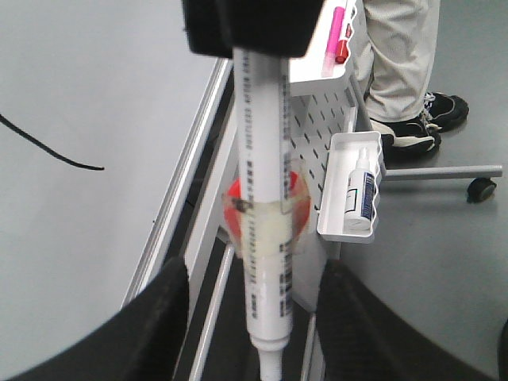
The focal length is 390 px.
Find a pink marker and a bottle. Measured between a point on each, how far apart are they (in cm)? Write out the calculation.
Pink marker: pixel (336, 21), depth: about 56.2 cm
Bottle: pixel (359, 212), depth: about 59.0 cm
Difference in the image plane: about 27.8 cm
Depth difference = 59.0 - 56.2 = 2.8 cm
Straight-line distance = sqrt(difference in the image plane^2 + depth difference^2) = sqrt(27.8^2 + 2.8^2) = 27.9 cm
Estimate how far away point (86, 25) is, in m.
0.246
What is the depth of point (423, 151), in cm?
111.4
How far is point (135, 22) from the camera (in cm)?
28.1
